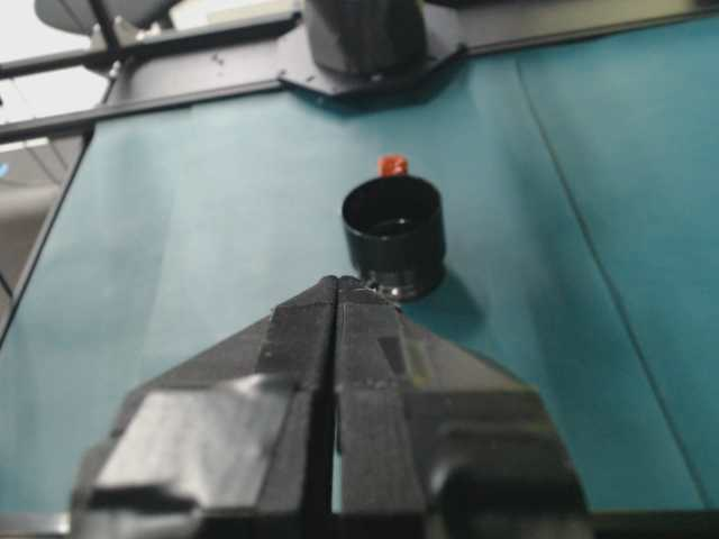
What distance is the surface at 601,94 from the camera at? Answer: 0.68 meters.
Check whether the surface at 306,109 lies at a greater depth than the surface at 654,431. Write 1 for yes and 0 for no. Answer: 1
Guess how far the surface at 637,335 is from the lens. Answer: 0.46 meters.
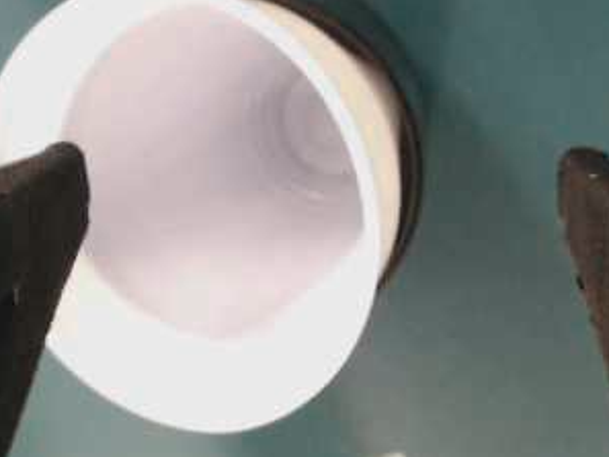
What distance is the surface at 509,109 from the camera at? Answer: 0.30 meters.
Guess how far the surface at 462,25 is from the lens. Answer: 0.30 meters.
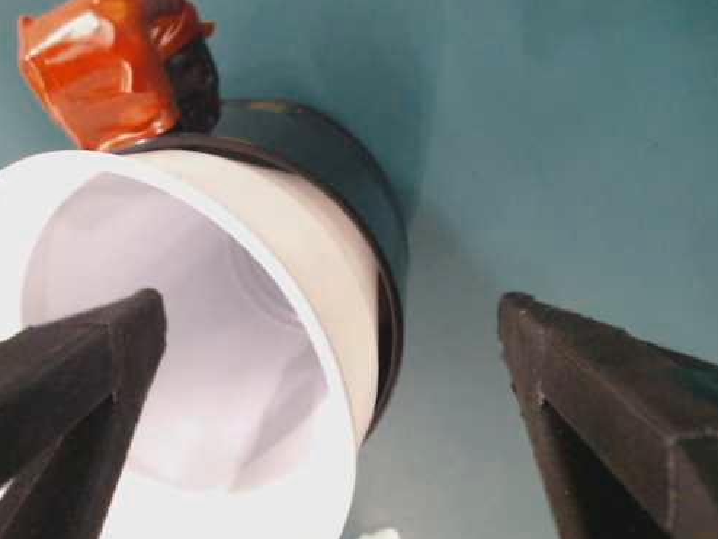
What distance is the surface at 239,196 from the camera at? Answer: 0.14 meters.
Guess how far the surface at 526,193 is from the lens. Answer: 0.22 meters.
